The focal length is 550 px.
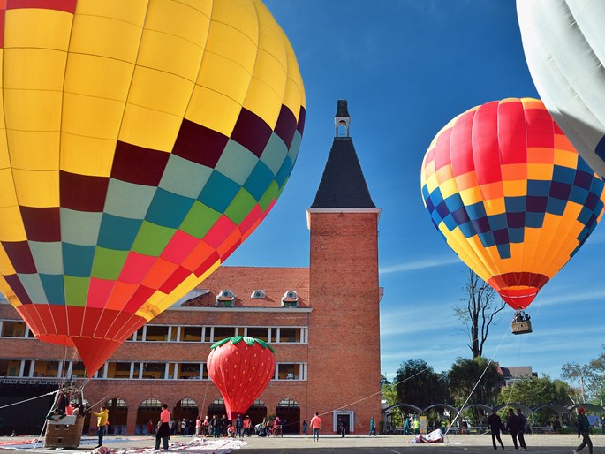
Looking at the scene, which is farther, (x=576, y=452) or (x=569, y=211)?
(x=569, y=211)

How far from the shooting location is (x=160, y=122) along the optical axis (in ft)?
30.1

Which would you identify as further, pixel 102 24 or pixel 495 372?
pixel 495 372

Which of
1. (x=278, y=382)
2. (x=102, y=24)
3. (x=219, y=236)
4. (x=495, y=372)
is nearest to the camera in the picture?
(x=102, y=24)

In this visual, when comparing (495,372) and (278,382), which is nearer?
(278,382)

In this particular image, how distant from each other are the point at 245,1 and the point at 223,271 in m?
31.5

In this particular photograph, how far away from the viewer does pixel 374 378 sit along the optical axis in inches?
1324

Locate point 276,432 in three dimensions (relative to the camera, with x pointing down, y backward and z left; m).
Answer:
(11.57, -30.88, 1.43)

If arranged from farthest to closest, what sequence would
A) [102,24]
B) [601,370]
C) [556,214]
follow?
[601,370] > [556,214] > [102,24]

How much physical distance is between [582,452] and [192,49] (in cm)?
1255

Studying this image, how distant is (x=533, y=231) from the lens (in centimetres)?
1562

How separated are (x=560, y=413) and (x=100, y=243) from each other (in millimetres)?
39517

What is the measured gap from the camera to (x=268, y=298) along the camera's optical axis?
123ft

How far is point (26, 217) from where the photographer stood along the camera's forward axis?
29.7 feet

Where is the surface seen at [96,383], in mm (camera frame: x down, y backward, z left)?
(9535, -33904, 12485)

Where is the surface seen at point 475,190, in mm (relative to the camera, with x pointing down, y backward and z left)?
(-1105, -16222, -5220)

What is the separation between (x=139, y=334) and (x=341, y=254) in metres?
13.9

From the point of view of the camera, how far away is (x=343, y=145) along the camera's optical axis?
40.4 meters

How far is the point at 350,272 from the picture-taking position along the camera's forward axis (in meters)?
36.0

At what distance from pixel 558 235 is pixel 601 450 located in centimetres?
592

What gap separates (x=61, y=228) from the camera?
30.0 feet

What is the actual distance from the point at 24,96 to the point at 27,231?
2.15 m

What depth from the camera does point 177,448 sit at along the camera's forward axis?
15062 mm
